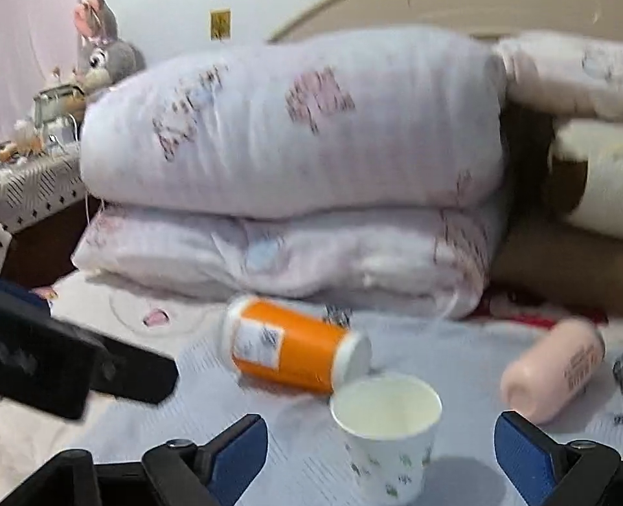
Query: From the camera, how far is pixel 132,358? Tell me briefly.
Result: 14.5 cm or so.
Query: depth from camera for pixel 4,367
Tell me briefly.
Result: Maybe 9.6 cm.
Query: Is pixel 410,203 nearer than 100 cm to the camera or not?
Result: Yes
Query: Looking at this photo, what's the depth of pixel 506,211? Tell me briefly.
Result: 68.0 cm from the camera.
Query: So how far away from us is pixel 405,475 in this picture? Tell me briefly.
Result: Somewhere near 29.2 cm.
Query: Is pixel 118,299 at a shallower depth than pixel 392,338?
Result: No
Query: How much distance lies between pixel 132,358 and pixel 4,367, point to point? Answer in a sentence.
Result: I'd say 5.2 cm.
